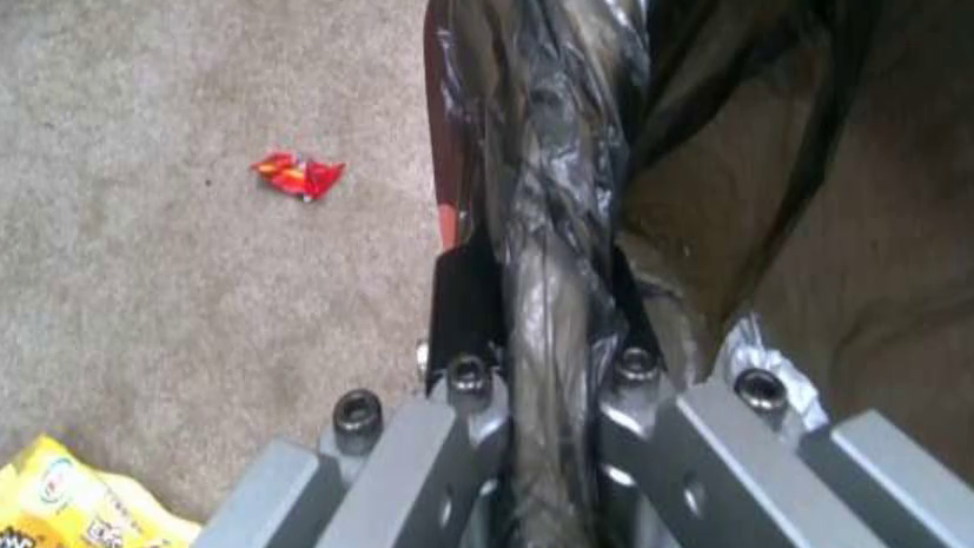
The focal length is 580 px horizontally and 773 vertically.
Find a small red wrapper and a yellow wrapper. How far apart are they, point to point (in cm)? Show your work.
Small red wrapper: pixel (298, 173), depth: about 52.0 cm
Yellow wrapper: pixel (71, 535), depth: about 35.6 cm
Gap across the image: about 20.1 cm
Depth gap = 52.0 - 35.6 = 16.4 cm
Distance = sqrt(gap across the image^2 + depth gap^2) = sqrt(20.1^2 + 16.4^2) = 25.9 cm
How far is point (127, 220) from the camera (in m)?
0.480
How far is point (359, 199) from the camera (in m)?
0.539
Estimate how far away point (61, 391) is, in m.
0.406
